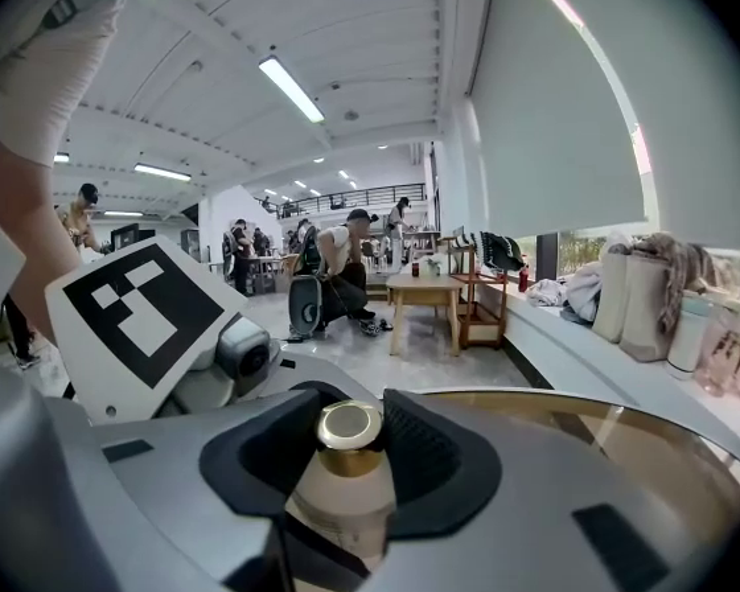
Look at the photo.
Q1. is the spot at pixel (529, 218) further away than 0.7 meters from cam
Write 1 for yes and 0 for no.
A1. 1

Q2. Is the spot at pixel (424, 241) more in the foreground than the spot at pixel (321, 180)? Write 1 for yes and 0 for no.
A2. 1

Q3. Is the spot at pixel (430, 156) in excess of 8 meters from the lens? Write 1 for yes and 0 for no.
A3. 0

Q4. Range to the spot at pixel (315, 153)? No need to be exact.
A4. 3.3 meters

Q5. please estimate depth for the spot at pixel (338, 151)
No need to be exact.
A5. 3.2 meters

Q6. Tell me the distance from the viewpoint to the spot at pixel (283, 144). No need to be exact.
A6. 3.1 meters

